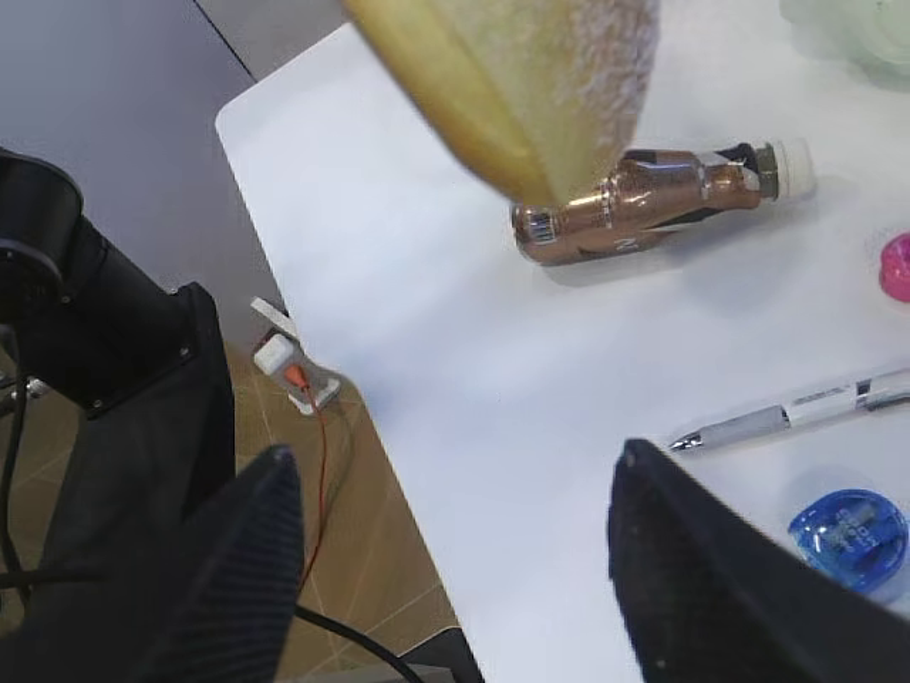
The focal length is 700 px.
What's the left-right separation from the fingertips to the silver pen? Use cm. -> right by 20.2
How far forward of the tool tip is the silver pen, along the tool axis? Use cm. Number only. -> 17.3
